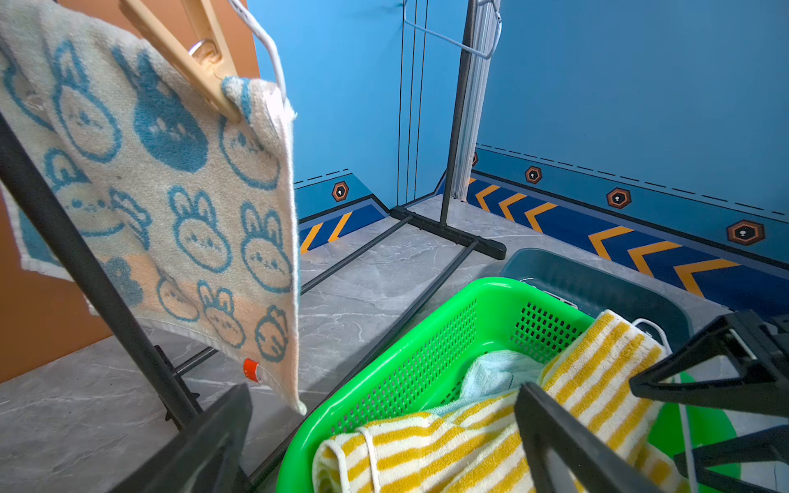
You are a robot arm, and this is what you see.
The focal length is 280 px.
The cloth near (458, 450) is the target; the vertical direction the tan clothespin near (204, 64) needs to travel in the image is down.
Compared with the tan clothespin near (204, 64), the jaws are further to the right in the image.
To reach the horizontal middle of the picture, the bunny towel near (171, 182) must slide right.
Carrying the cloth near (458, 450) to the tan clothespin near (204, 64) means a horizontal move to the left in the frame.
